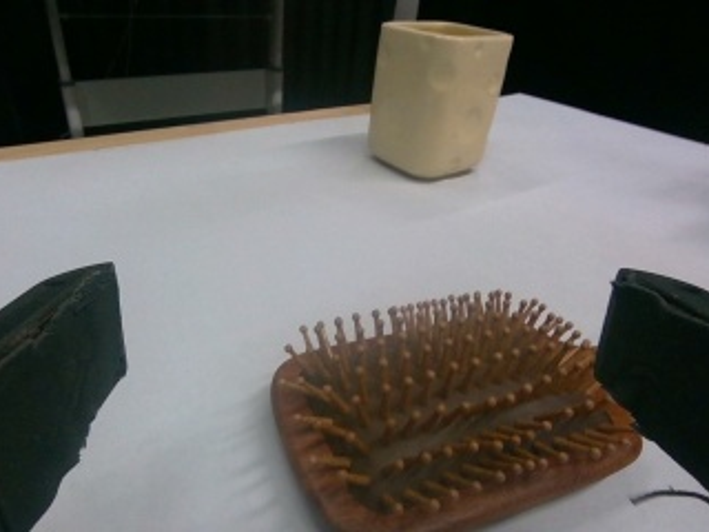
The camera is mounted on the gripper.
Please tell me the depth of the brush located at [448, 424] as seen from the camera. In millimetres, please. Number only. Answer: 177
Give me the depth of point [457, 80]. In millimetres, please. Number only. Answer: 361
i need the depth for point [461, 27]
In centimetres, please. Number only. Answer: 41.7
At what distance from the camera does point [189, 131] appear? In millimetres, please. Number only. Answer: 500
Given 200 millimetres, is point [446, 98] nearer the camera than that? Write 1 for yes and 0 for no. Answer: 0
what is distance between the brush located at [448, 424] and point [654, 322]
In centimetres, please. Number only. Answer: 10.8
